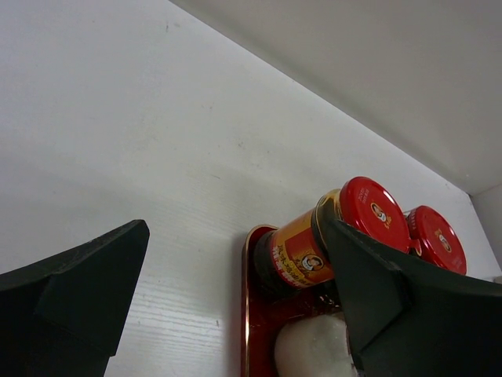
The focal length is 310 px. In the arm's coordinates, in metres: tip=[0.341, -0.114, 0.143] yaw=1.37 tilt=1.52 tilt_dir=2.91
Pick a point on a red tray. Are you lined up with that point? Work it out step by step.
Red tray: at (263, 316)
Going straight down, the gripper lands at: (146, 295)
Error right in the image ≈ 0.108 m
Error up in the image ≈ -0.003 m
Image right, in the arm's axes = (cos(yaw), sin(yaw)) = (cos(1.37), sin(1.37)) = (0.199, 0.980)
Image up, in the arm's axes = (-sin(yaw), cos(yaw)) = (-0.980, 0.199)
Move = error right × image right + error up × image up = 0.108 × (0.199, 0.980) + (-0.003) × (-0.980, 0.199) = (0.024, 0.105) m
Goal = tip + move = (0.341, -0.114) + (0.024, 0.105) = (0.365, -0.009) m
Length of the move = √(0.024² + 0.105²) = 0.108 m
Lined up (within 0.02 m)? 0.108 ≥ 0.02, so no
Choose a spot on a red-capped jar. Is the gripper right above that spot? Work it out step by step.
Red-capped jar: at (441, 247)
Going straight down, the gripper lands at: (146, 295)
Error right in the image ≈ 0.190 m
Error up in the image ≈ 0.034 m
Image right, in the arm's axes = (cos(yaw), sin(yaw)) = (cos(1.37), sin(1.37)) = (0.199, 0.980)
Image up, in the arm's axes = (-sin(yaw), cos(yaw)) = (-0.980, 0.199)
Move = error right × image right + error up × image up = 0.190 × (0.199, 0.980) + 0.034 × (-0.980, 0.199) = (0.004, 0.193) m
Goal = tip + move = (0.341, -0.114) + (0.004, 0.193) = (0.345, 0.079) m
Length of the move = √(0.004² + 0.193²) = 0.193 m
Lined up (within 0.02 m)? 0.193 ≥ 0.02, so no
